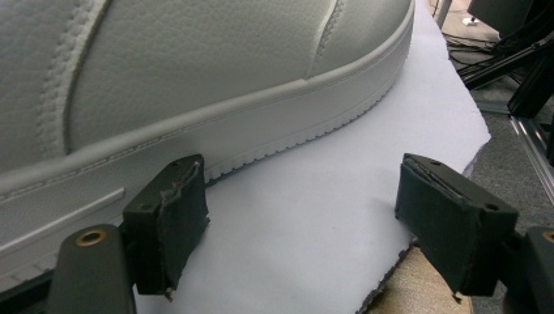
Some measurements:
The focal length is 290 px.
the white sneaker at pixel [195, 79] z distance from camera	8 cm.
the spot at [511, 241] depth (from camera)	7 cm.
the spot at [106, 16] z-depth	6 cm.
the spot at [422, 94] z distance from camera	16 cm.
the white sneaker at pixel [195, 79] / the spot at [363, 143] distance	8 cm.
